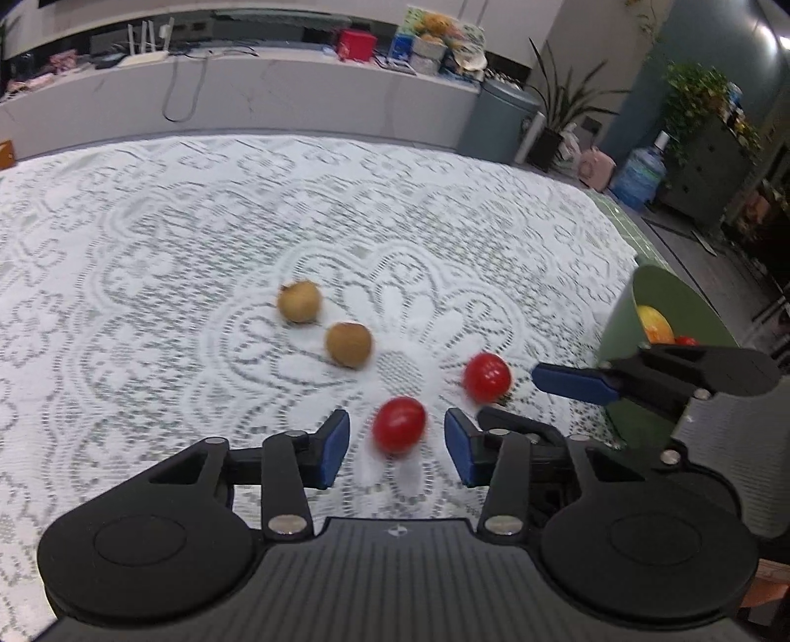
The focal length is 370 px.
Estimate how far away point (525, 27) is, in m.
1.258
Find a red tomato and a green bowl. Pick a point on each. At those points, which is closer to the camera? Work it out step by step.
Red tomato: pixel (398, 424), depth ~ 18.0 cm
Green bowl: pixel (622, 316), depth ~ 22.9 cm
Comparison: 18.0 < 22.9
Closer: red tomato
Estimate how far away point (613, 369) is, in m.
0.161
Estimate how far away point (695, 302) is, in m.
0.280
